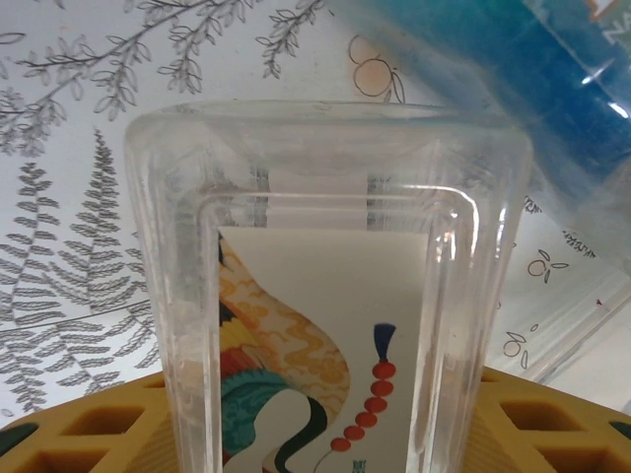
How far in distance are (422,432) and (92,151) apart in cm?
10.9

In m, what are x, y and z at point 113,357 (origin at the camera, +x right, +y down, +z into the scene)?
(-0.065, 0.040, 0.128)

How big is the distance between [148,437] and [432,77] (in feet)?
0.34

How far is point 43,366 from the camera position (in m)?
0.13

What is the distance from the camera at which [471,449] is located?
0.07 m

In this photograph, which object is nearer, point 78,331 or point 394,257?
point 394,257

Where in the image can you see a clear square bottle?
(325, 296)

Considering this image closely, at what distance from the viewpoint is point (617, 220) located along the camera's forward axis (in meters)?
0.12

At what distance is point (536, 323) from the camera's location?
4.86 inches

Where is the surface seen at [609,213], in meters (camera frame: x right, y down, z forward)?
(0.089, -0.007, 0.114)

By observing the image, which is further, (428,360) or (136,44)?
(136,44)

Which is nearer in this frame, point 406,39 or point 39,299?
point 406,39

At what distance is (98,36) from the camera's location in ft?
0.33

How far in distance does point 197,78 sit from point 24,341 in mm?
102

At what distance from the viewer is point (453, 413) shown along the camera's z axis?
0.07 metres

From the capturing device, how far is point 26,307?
12.3cm

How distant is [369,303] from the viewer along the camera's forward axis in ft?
0.19

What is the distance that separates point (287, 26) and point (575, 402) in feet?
0.34
